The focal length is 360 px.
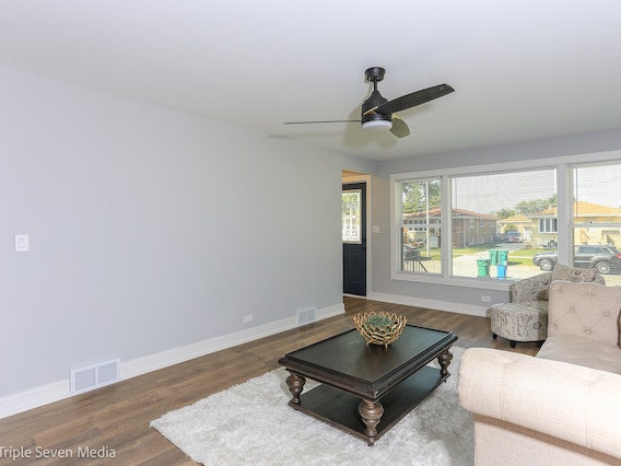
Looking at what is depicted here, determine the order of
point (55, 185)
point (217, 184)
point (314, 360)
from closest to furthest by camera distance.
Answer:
1. point (314, 360)
2. point (55, 185)
3. point (217, 184)

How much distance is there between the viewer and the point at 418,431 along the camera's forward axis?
2214 mm

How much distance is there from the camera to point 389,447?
2059 millimetres

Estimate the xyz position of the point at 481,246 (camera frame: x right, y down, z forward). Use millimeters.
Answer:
(2585, 207, 5348)

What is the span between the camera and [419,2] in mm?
1866

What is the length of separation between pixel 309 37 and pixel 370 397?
216cm

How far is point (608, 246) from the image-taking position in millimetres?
4355

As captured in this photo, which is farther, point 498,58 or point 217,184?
point 217,184

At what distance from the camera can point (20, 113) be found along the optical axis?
2.72 m

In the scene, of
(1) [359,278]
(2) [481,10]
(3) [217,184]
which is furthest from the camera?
(1) [359,278]

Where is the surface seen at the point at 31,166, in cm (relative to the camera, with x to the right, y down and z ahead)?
(-208, -49, 276)

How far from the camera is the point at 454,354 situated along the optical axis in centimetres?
359

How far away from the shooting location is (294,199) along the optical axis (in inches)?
188

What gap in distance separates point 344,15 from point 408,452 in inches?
97.0

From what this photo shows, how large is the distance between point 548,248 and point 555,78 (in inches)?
108

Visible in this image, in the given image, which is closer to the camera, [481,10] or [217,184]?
[481,10]

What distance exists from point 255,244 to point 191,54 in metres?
2.30

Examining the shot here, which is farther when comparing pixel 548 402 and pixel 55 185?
pixel 55 185

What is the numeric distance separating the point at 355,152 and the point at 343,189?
59.7 inches

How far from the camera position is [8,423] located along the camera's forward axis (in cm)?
250

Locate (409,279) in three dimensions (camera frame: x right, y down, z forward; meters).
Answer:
(1.67, 0.78, 6.01)

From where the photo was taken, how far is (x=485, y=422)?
1335 millimetres

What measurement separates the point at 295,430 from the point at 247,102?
2.72 metres
